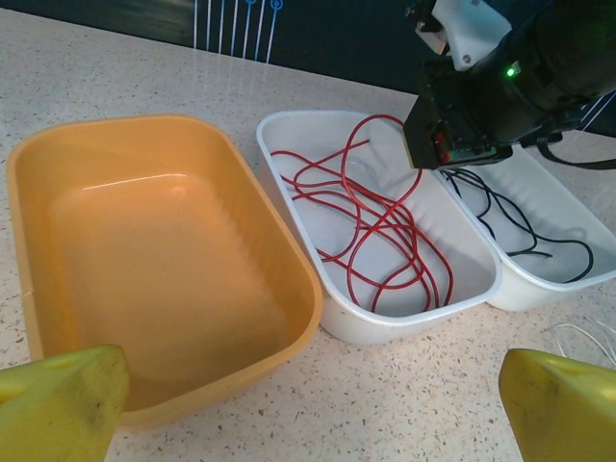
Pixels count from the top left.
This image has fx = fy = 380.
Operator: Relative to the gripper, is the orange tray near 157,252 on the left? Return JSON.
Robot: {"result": true}
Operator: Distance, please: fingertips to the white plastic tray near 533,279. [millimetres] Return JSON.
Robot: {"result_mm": 279}
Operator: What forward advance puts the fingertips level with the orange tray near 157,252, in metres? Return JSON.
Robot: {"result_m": 0.198}
